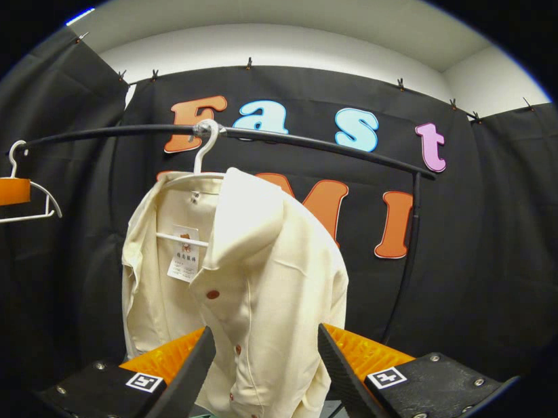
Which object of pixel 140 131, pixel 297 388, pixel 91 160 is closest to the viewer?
pixel 297 388

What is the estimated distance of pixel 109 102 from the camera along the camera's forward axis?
0.769 m

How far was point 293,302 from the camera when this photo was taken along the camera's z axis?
0.189m

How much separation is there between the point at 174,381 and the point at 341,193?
0.840 metres

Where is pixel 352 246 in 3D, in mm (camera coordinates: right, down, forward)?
(297, 165, 824)

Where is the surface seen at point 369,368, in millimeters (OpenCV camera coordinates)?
(46, 83, 68)

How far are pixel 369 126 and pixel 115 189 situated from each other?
4.213ft

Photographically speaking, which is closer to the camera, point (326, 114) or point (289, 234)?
point (289, 234)

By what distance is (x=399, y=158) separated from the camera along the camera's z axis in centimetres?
86.8

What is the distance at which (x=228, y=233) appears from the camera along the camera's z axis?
8.40 inches

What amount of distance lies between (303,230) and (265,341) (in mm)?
141

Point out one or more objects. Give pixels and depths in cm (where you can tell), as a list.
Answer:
- shirt (246,296): 23.2 cm
- empty hanger (36,211)

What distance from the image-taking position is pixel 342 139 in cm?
88.7

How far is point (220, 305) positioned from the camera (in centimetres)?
24.2

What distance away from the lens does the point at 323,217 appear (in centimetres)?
81.8

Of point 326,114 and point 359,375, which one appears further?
point 326,114

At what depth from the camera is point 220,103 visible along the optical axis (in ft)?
3.030

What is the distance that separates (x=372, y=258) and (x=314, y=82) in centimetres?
99.8
